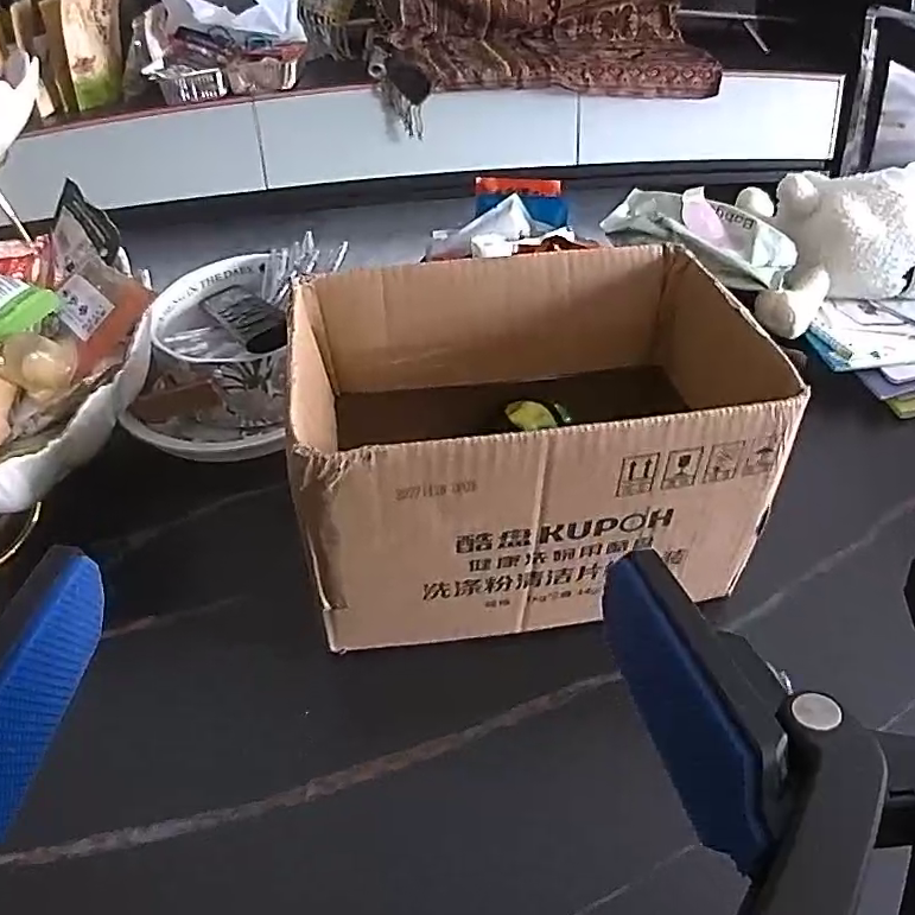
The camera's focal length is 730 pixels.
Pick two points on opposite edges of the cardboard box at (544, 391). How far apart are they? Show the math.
Real size ≈ 20.4 cm
Edges: (532, 256), (566, 624)
Size in the image = sqrt((566 - 532)^2 + (624 - 256)^2) = 370 px
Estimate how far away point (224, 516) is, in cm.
47.2
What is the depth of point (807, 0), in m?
1.34
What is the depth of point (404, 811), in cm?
30.4
